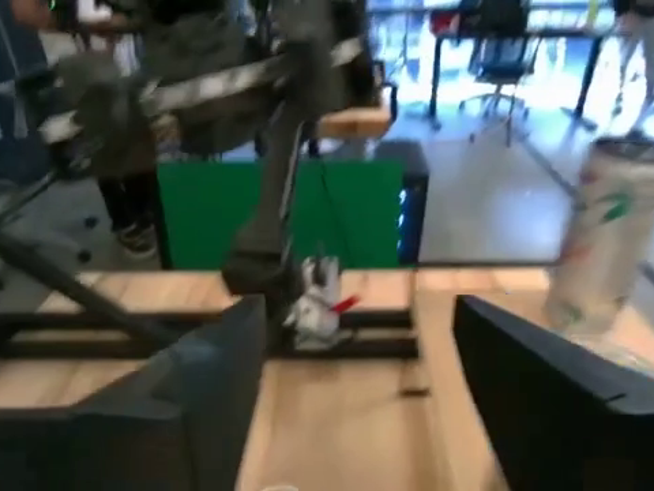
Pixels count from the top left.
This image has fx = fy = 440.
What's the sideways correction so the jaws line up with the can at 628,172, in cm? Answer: Just about 18.5 cm to the right.
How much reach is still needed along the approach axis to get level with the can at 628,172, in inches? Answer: The can at 628,172: 7.4 in.
